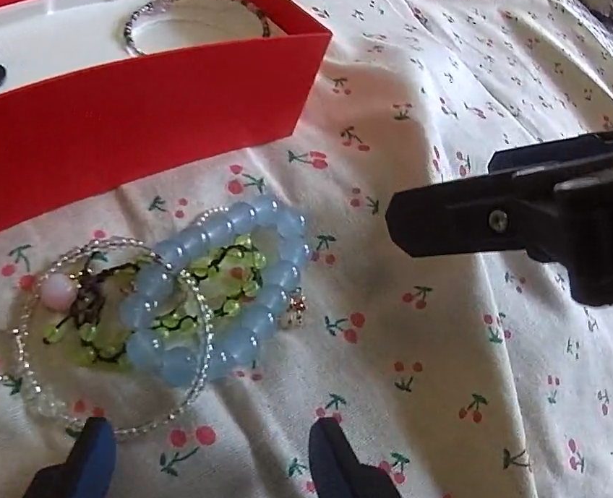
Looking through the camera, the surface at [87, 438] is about 9.1 centimeters away.
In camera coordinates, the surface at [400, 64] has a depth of 23.7 centimeters.
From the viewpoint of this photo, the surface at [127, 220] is 14.9 centimeters away.
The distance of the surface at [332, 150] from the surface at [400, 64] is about 8.3 centimeters.
